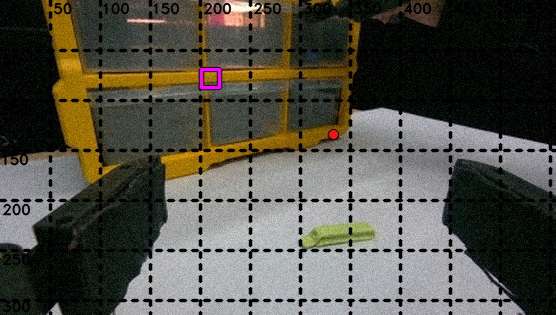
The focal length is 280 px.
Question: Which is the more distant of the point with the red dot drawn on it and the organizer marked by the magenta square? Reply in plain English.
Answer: Between the organizer marked by the magenta square and the point with the red dot drawn on it, the one that lies farther from the camera is the point with the red dot drawn on it.

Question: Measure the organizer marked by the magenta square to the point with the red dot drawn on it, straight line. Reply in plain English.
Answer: The straight-line distance between the organizer marked by the magenta square and the point with the red dot drawn on it is 9.2 inches.

